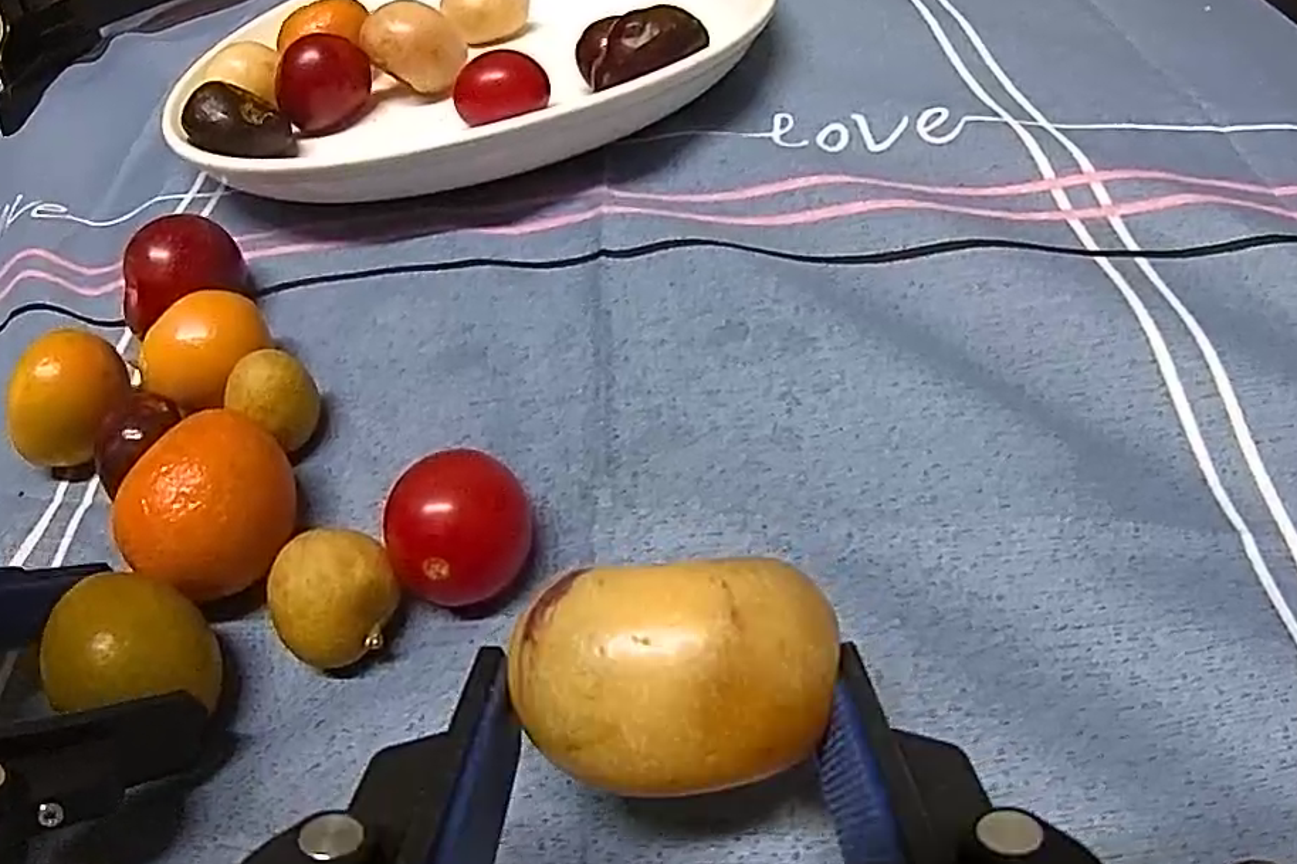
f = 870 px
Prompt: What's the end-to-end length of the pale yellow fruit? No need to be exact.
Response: About 0.04 metres

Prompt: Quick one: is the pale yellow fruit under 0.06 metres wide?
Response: Yep

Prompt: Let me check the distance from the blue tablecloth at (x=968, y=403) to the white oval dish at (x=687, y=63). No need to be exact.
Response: About 0.14 metres

